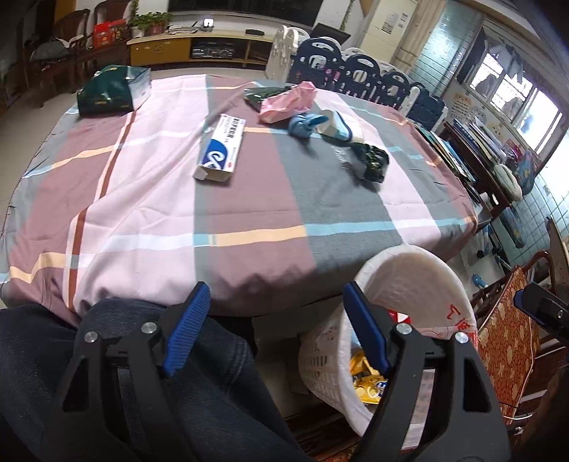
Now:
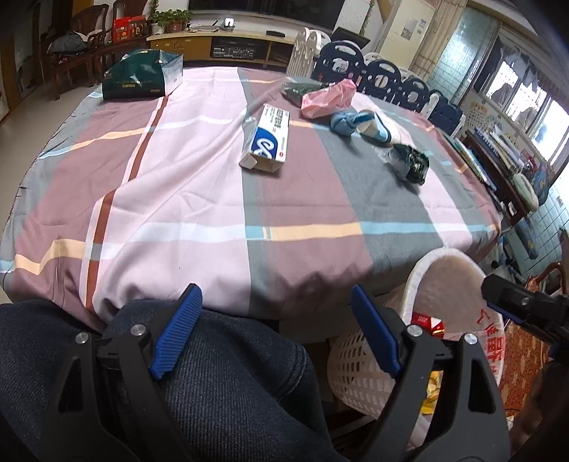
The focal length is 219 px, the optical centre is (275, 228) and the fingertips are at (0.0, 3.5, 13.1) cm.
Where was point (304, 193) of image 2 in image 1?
[251, 199]
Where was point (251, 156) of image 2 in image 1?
[201, 169]
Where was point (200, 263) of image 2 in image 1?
[155, 268]
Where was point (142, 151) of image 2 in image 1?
[111, 169]
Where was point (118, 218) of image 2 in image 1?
[91, 232]
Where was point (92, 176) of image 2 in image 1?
[69, 194]
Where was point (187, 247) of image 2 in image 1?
[144, 255]
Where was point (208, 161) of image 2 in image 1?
[165, 176]
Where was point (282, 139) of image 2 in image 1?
[233, 149]
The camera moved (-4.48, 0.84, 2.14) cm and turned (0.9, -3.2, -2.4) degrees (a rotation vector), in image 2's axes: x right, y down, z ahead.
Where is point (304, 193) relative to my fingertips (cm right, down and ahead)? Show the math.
Same point in image 1: (251, 199)
Lens distortion: small
Corrected for the turn = (251, 199) rotated by (-0.9, 3.2, 2.4) degrees = (265, 202)
Shift in x = 265 - 304 = -39 px
Pixels from centre = 265 - 275 = -10 px
Depth = (focal length * move right - pixels from centre * move ahead) / shift = (219 * (-4.48) - (-10) * 2.14) / (-39) = (-981.12 - (-21.4)) / (-39) = -959.72 / (-39) = 24.6 cm
Right of the camera = (x - centre x) * depth / focal length = (304 - 275) * 24.6 / 219 = 3.3 cm
Down from the camera = (y - centre y) * depth / focal length = (193 - 228) * 24.6 / 219 = -3.9 cm
Offset = (right, down, depth) - fingertips = (3.3, -3.9, 24.6) - (0.0, 3.5, 13.1) = (3.3, -7.4, 11.5) cm
Would the fingertips close on that exact spot? no
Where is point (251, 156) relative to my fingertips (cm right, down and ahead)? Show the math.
Same point in image 1: (201, 169)
Lens distortion: too large to triangulate
Depth ~ 22.7 cm
Right of the camera ~ -2.6 cm
Down from the camera ~ -7.8 cm
Offset = (right, down, depth) - fingertips = (-2.6, -7.8, 22.7) - (0.0, 3.5, 13.1) = (-2.6, -11.3, 9.6) cm
Would the fingertips close on that exact spot? no
